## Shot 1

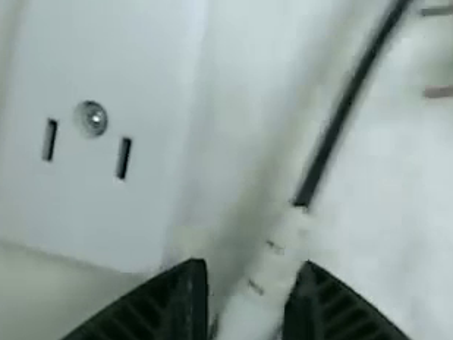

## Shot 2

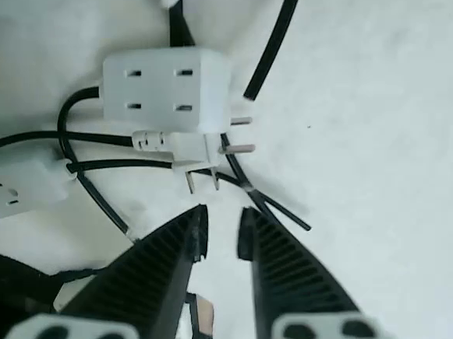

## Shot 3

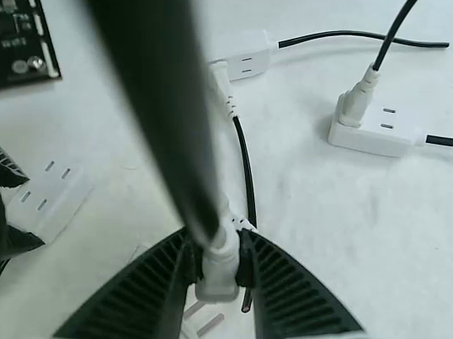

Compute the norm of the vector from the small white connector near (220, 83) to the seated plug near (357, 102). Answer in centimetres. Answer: In the real scene, the small white connector near (220, 83) and the seated plug near (357, 102) are separated by 9.1 cm, point to point.
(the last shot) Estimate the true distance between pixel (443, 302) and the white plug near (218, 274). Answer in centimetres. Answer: distance from pixel (443, 302) to the white plug near (218, 274) is roughly 13.7 cm
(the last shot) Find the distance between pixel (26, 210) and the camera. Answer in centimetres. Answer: The camera sees pixel (26, 210) at a depth of 23.0 cm.
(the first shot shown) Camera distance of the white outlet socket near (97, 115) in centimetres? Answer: The estimated depth of the white outlet socket near (97, 115) from the camera is 11.9 cm.
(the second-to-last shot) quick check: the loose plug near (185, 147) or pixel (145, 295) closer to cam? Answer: Between the loose plug near (185, 147) and pixel (145, 295), the lens is nearest to pixel (145, 295).
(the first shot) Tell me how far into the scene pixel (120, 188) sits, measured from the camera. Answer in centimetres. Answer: Pixel (120, 188) sits 12.0 cm from the camera.
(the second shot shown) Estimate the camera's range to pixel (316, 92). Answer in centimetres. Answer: The photo places pixel (316, 92) at a depth of 14.8 cm.
